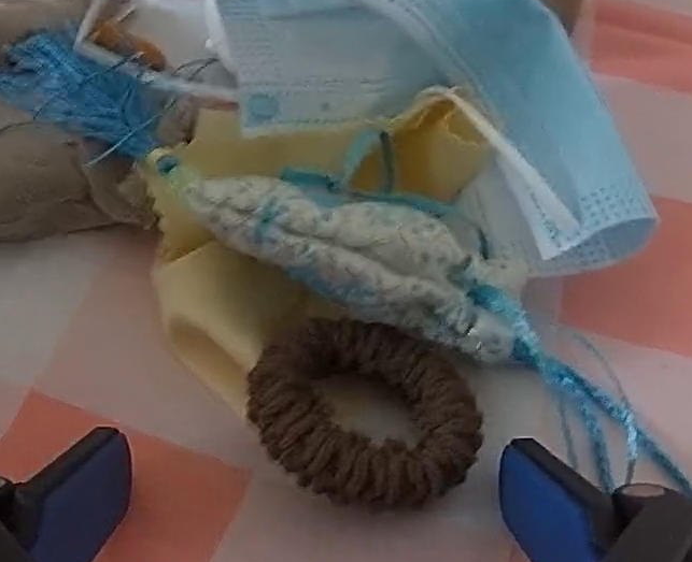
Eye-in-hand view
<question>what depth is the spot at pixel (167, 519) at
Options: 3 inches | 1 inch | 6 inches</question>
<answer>6 inches</answer>
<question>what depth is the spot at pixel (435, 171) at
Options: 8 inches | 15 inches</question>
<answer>8 inches</answer>
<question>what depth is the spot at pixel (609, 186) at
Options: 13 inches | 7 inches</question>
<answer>7 inches</answer>
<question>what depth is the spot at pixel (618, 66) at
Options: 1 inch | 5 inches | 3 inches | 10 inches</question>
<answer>10 inches</answer>
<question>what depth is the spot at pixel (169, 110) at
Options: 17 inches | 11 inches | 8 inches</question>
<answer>8 inches</answer>
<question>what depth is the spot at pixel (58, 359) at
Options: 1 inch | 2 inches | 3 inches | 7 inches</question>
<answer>7 inches</answer>
